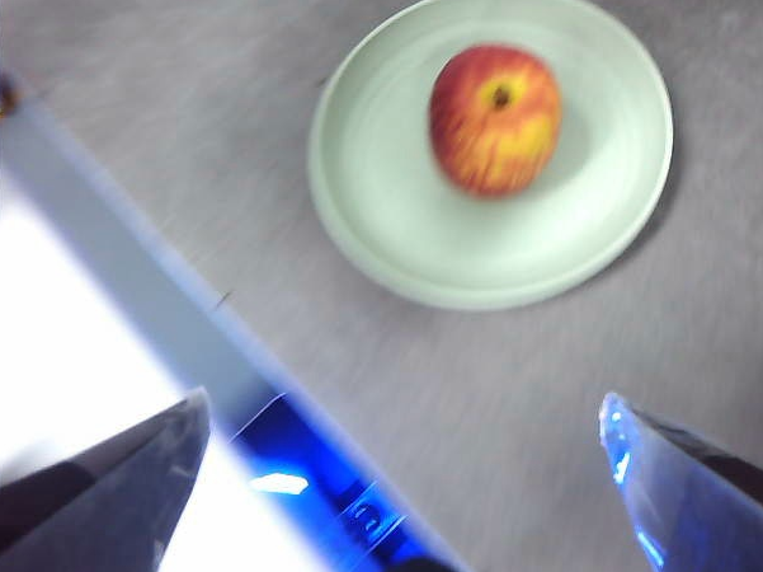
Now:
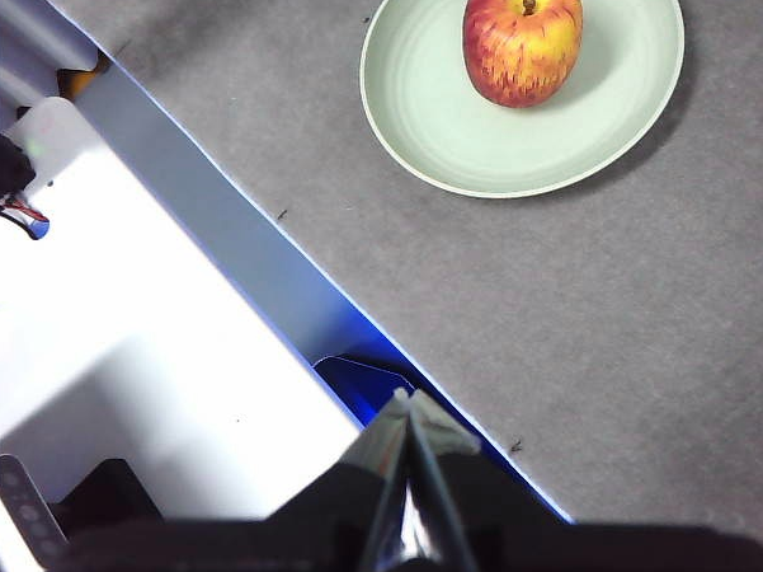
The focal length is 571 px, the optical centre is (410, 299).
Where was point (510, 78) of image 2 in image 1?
[480, 174]
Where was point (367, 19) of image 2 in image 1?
[322, 83]
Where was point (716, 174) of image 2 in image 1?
[703, 281]
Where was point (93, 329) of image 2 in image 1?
[2, 424]
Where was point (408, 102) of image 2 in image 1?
[369, 177]
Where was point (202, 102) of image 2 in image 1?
[138, 162]
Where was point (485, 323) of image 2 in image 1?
[449, 438]
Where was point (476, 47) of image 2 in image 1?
[444, 137]
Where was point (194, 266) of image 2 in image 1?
[121, 354]
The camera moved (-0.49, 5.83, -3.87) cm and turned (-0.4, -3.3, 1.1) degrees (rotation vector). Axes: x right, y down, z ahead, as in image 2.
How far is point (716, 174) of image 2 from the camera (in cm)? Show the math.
Match in image 1: (703, 281)
Lens distortion: small
Without the rotation = (703, 281) rotated by (0.4, 3.3, -1.1) degrees = (745, 270)
Parallax in y = 270 - 174 = 96 px
Pixels from centre = 270 - 299 = -29 px
Depth = (focal length * move down - pixels from centre * move ahead) / parallax = (571 * 5.83 - (-29) * (-3.87)) / 96 = (3328.93 - 112.23) / 96 = 3216.7 / 96 = 33.5 cm
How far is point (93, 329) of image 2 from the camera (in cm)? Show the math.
Match in image 1: (2, 424)
Lens distortion: small
Without the rotation = (2, 424) rotated by (0.4, 3.3, -1.1) degrees = (53, 422)
Parallax in y = 422 - 329 = 93 px
Pixels from centre = 422 - 299 = 123 px
Depth = (focal length * move down - pixels from centre * move ahead) / parallax = (571 * 5.83 - 123 * (-3.87)) / 93 = (3328.93 - (-476.01)) / 93 = 3804.94 / 93 = 40.9 cm
